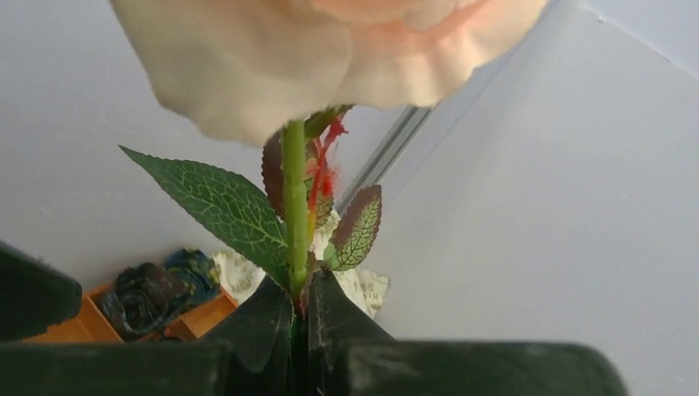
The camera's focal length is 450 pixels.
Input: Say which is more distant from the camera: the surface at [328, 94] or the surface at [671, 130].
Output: surface at [671, 130]
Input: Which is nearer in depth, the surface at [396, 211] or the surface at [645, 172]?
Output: surface at [645, 172]
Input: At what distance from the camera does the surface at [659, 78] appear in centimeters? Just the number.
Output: 55
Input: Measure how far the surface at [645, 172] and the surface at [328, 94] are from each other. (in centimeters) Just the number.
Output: 61
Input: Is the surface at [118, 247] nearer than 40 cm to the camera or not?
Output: no
